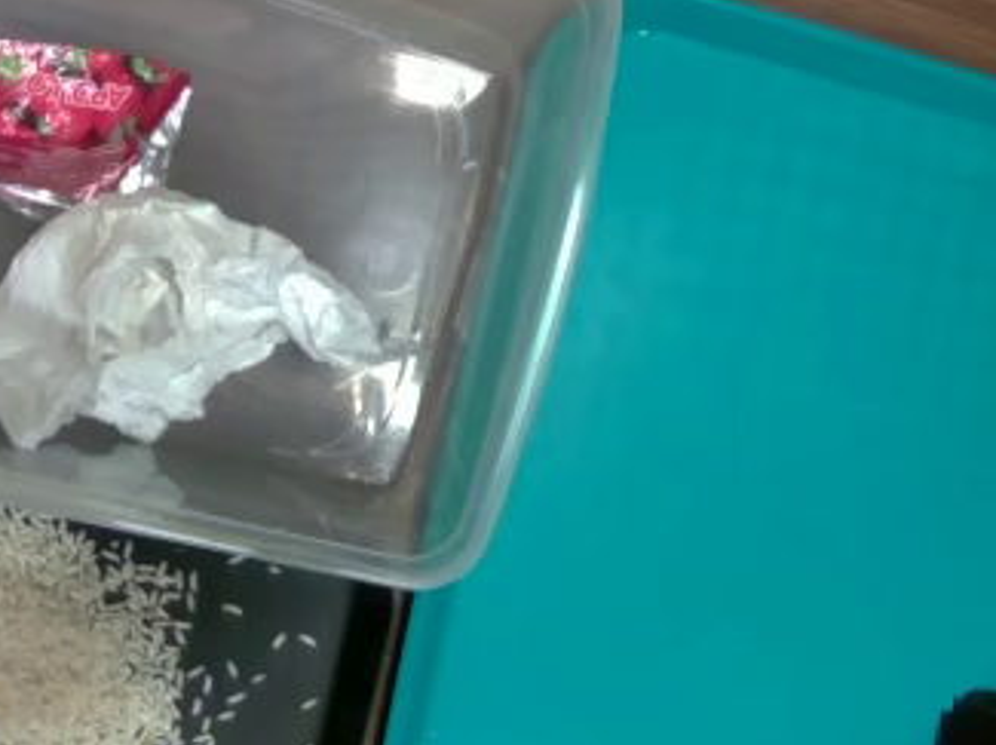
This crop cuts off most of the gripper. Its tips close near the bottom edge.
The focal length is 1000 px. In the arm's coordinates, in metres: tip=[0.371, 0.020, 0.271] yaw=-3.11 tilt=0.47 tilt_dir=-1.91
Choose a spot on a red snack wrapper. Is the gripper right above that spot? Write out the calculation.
Red snack wrapper: at (44, 124)
Spot straight below the gripper: (327, 455)
Error right in the picture ≈ -0.095 m
Error up in the picture ≈ 0.112 m
Picture right, in the arm's axes = (cos(yaw), sin(yaw)) = (cos(-3.11), sin(-3.11)) = (-1.000, -0.032)
Picture up, in the arm's axes = (-sin(yaw), cos(yaw)) = (0.032, -1.000)
Move = error right × picture right + error up × picture up = -0.095 × (-1.000, -0.032) + 0.112 × (0.032, -1.000) = (0.099, -0.109) m
Goal = tip + move = (0.371, 0.020) + (0.099, -0.109) = (0.470, -0.089) m
Length of the move = √(0.099² + (-0.109)²) = 0.147 m
Lined up (within 0.02 m)? 0.147 ≥ 0.02, so no
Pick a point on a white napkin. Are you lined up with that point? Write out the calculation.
White napkin: at (151, 298)
Spot straight below the gripper: (327, 455)
Error right in the picture ≈ -0.058 m
Error up in the picture ≈ 0.054 m
Picture right, in the arm's axes = (cos(yaw), sin(yaw)) = (cos(-3.11), sin(-3.11)) = (-1.000, -0.032)
Picture up, in the arm's axes = (-sin(yaw), cos(yaw)) = (0.032, -1.000)
Move = error right × picture right + error up × picture up = -0.058 × (-1.000, -0.032) + 0.054 × (0.032, -1.000) = (0.060, -0.052) m
Goal = tip + move = (0.371, 0.020) + (0.060, -0.052) = (0.431, -0.032) m
Length of the move = √(0.060² + (-0.052)²) = 0.079 m
Lined up (within 0.02 m)? 0.079 ≥ 0.02, so no
